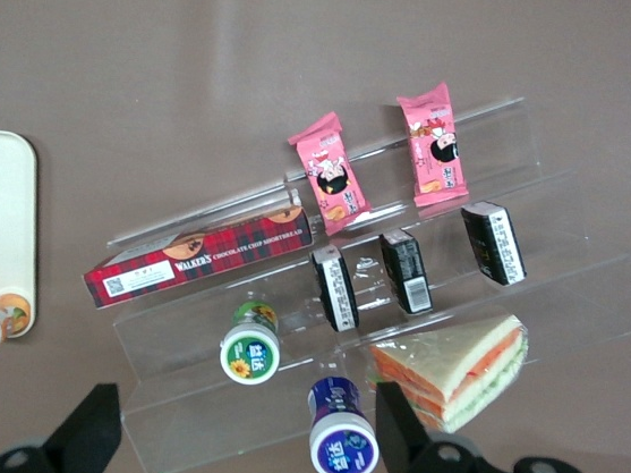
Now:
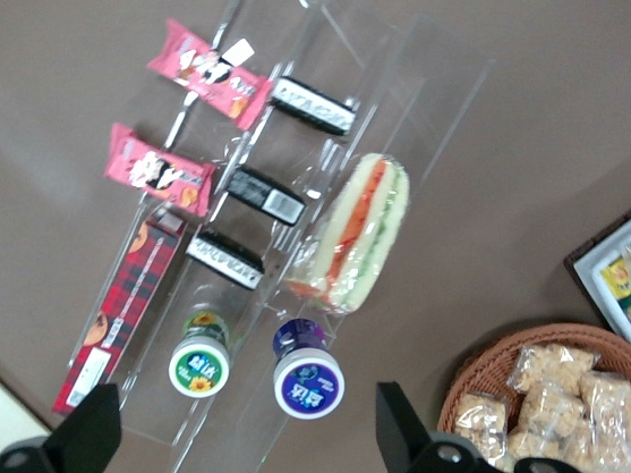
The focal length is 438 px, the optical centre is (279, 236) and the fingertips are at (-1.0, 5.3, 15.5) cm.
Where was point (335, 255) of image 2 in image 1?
[462, 379]
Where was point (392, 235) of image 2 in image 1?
[496, 394]
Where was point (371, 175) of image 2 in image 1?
[509, 334]
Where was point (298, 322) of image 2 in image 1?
[350, 385]
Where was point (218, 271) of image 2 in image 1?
[327, 296]
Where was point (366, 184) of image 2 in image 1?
[503, 339]
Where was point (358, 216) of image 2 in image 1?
[487, 360]
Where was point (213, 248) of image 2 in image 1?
[341, 277]
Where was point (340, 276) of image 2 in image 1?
[458, 399]
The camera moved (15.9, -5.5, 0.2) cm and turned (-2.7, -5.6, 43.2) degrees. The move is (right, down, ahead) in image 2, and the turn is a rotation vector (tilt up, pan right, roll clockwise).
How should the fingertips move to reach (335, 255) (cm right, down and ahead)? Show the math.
Same point in image 1: (462, 379)
Lens distortion: small
Corrected for the turn = (462, 379) rotated by (2.7, 5.6, -43.2) degrees = (554, 179)
Parallax in x = 554 - 335 = 219 px
Pixels from centre = 554 - 279 = 275 px
Depth = (focal length * move right - pixels from centre * move ahead) / parallax = (438 * 15.9 - 275 * 0.2) / 219 = (6964.2 - 55) / 219 = 6909.2 / 219 = 31.5 cm
Right of the camera = (x - centre x) * depth / focal length = (335 - 279) * 31.5 / 438 = 4.0 cm
Down from the camera = (y - centre y) * depth / focal length = (255 - 236) * 31.5 / 438 = 1.4 cm
Offset = (right, down, depth) - fingertips = (4.0, 1.4, 31.5) - (-1.0, 5.3, 15.5) = (5.0, -3.9, 16.0) cm
Between the fingers? no
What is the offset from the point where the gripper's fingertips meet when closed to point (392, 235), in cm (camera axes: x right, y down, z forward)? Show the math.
Same point in image 1: (496, 394)
Lens distortion: small
Corrected for the turn = (496, 394) rotated by (2.7, 5.6, -43.2) degrees = (593, 165)
Parallax in x = 593 - 392 = 201 px
Pixels from centre = 593 - 279 = 314 px
Depth = (focal length * move right - pixels from centre * move ahead) / parallax = (438 * 15.9 - 314 * 0.2) / 201 = (6964.2 - 62.8) / 201 = 6901.4 / 201 = 34.3 cm
Right of the camera = (x - centre x) * depth / focal length = (392 - 279) * 34.3 / 438 = 8.8 cm
Down from the camera = (y - centre y) * depth / focal length = (235 - 236) * 34.3 / 438 = -0.1 cm
Offset = (right, down, depth) - fingertips = (8.8, -0.1, 34.3) - (-1.0, 5.3, 15.5) = (9.8, -5.4, 18.8) cm
Between the fingers? no
